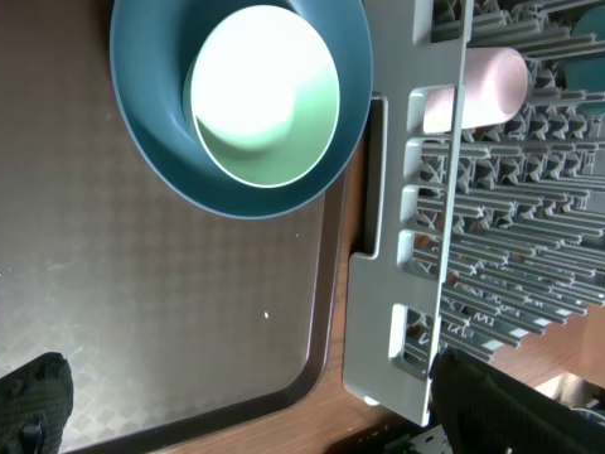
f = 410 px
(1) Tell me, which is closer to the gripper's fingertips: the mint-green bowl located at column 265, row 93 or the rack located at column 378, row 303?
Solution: mint-green bowl
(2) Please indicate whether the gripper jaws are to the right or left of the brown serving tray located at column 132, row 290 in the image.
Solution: right
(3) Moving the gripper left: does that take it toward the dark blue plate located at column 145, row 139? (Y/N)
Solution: Y.
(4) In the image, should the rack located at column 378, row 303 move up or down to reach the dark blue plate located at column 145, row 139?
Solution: up
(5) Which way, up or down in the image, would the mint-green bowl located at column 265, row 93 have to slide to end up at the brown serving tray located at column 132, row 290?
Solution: down
